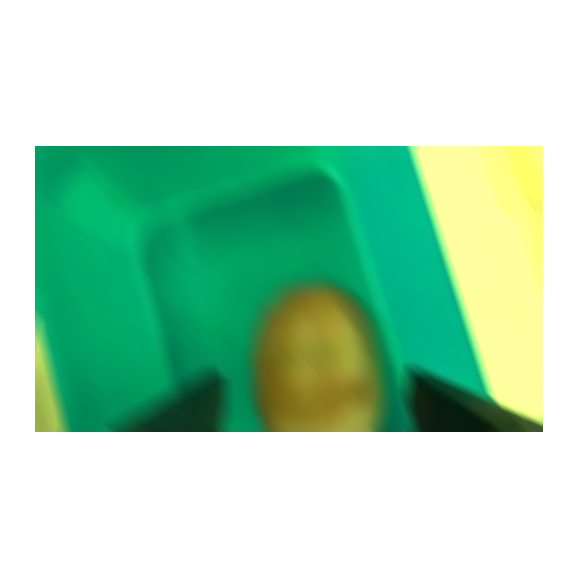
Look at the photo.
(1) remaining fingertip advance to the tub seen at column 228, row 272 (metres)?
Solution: Around 0.074 m.
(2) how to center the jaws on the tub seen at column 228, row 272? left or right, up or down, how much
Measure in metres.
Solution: Left by 0.040 m, then up by 0.020 m.
